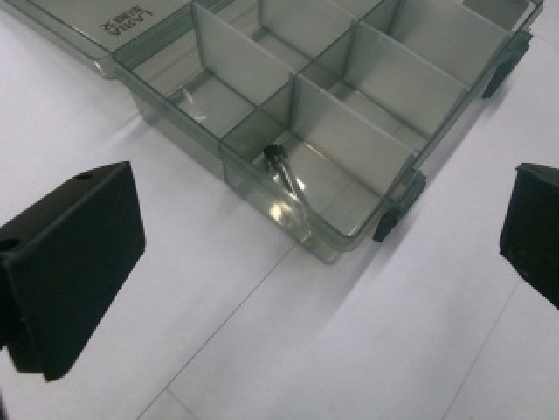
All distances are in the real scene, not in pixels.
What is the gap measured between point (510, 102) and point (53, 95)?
0.856ft

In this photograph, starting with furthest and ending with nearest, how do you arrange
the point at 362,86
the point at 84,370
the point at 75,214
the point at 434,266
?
the point at 362,86 → the point at 434,266 → the point at 84,370 → the point at 75,214

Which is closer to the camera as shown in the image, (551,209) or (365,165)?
(551,209)

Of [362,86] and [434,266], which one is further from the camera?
[362,86]

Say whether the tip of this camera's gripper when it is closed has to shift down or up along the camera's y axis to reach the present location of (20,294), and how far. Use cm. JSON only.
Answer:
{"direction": "down", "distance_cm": 1.7}

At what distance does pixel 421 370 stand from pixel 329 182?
9.5 centimetres

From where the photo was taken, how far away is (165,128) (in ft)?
0.621

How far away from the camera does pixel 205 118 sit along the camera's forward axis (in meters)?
0.204

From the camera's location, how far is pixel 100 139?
196mm

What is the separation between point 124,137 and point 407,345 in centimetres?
16.9

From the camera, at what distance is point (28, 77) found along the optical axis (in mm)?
210

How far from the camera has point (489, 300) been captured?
17.1 cm

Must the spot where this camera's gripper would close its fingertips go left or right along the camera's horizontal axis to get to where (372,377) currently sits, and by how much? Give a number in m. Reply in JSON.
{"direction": "right", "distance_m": 0.029}

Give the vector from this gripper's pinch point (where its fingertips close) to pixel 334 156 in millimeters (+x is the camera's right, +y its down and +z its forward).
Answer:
(18, -22, 84)

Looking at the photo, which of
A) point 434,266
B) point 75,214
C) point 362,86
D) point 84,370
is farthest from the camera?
point 362,86

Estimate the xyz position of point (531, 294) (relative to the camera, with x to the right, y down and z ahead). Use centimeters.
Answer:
(11.9, 4.0, 17.3)

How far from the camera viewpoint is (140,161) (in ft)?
0.629

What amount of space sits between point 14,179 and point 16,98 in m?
0.049

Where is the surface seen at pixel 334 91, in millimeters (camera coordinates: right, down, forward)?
(31, -67, 214)

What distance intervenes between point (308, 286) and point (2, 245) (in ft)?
0.411

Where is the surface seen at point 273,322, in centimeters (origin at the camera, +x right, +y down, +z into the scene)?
(-0.2, 4.8, 16.2)

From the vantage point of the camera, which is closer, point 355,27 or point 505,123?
point 355,27

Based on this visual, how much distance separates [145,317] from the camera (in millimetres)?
161

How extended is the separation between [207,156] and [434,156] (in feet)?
0.394

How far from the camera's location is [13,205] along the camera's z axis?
17.8 centimetres

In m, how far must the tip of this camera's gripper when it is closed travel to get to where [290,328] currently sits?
0.077

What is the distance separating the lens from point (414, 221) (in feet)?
0.607
